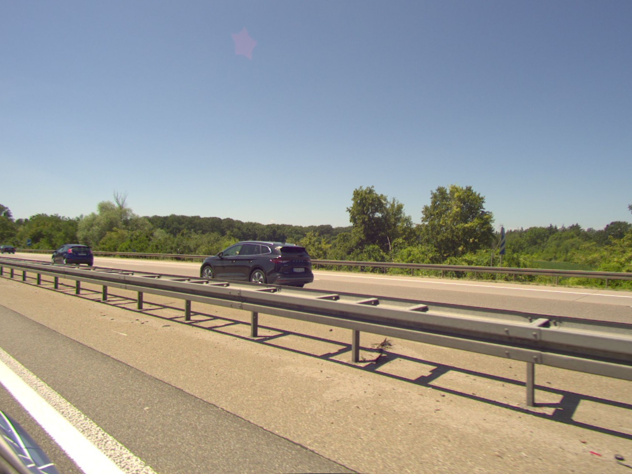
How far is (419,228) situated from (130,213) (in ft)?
207

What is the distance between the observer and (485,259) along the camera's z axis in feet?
78.2

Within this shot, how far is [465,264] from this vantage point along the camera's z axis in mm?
24879

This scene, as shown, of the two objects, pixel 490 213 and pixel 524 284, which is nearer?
pixel 524 284

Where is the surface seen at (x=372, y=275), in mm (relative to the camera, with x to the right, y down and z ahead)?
(1537, 1003, 10639)

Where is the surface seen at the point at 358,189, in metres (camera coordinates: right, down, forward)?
(3.66, -3.95, 33.26)

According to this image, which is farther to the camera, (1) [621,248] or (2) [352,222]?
(2) [352,222]

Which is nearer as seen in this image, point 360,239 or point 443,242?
point 443,242

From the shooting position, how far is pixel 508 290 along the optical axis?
1562 centimetres

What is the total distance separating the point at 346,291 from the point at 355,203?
22669 millimetres

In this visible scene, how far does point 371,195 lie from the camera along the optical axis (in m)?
33.3

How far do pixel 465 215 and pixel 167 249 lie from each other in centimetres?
3501

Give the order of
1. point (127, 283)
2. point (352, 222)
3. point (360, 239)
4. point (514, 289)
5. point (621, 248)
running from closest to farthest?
point (127, 283)
point (514, 289)
point (621, 248)
point (360, 239)
point (352, 222)

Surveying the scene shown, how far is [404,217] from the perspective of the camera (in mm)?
32817

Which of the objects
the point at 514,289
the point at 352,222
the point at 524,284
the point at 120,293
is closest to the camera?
the point at 120,293

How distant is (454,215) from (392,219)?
23.8 feet

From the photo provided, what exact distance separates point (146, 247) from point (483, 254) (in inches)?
1760

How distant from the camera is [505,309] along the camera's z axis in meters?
9.69

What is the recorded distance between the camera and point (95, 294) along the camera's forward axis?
11848 mm

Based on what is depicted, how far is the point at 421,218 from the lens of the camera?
98.5 ft

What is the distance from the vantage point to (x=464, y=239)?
27.4 metres

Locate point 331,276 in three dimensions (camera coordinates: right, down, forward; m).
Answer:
(0.43, 1.01, 10.31)

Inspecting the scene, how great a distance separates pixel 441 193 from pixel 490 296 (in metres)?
17.3
